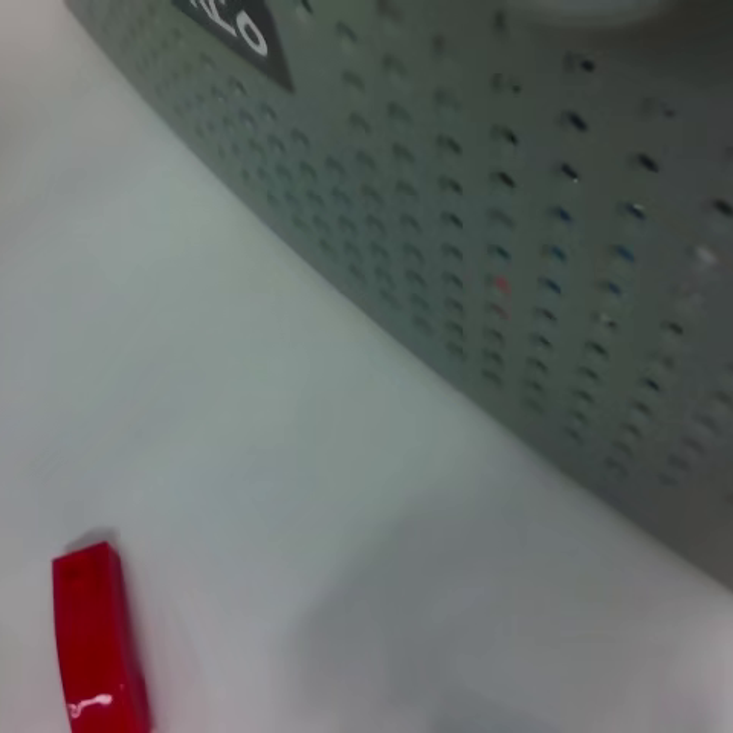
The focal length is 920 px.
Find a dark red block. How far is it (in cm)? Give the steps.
Pixel: (106, 695)
Edges: (58, 649), (133, 635)
Apparent span = √((133 − 58)² + (649 − 635)²) = 76 px
Physical span ≈ 1.8 cm
Distance = focal length × physical span / apparent span = 920 × 1.8 / 76 = 21.8 cm
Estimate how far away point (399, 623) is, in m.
0.22
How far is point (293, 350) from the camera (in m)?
0.26
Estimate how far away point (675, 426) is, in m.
0.15
